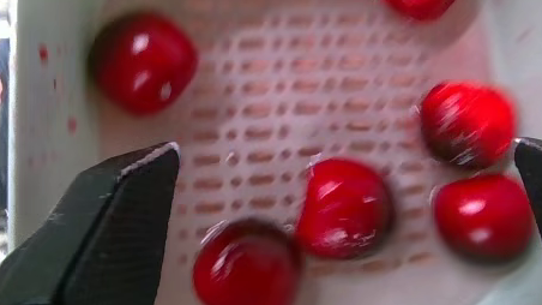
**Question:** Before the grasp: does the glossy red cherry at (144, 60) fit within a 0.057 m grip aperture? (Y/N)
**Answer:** Y.

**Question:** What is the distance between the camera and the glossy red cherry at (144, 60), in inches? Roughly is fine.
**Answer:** About 5 in.

